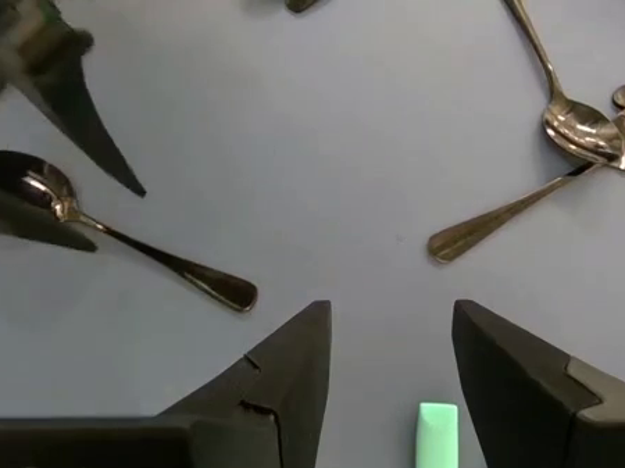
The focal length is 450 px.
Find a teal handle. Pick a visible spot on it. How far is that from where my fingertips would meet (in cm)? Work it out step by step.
Where the fingertips would meet: at (405, 327), depth ≈ 10.9 cm
Teal handle: at (435, 447), depth ≈ 21.2 cm
Ahead = object depth - fingertip depth = 21.2 - 10.9 = 10.3 cm
Right of the fingertips ≈ 2.4 cm
Down from the fingertips ≈ 7.5 cm
Distance = √(ahead² + right² + down²) = √(10.3² + 2.4² + 7.5²) = 13.0 cm
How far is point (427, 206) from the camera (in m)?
0.26
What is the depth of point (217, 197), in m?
0.26
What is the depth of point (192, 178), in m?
0.27
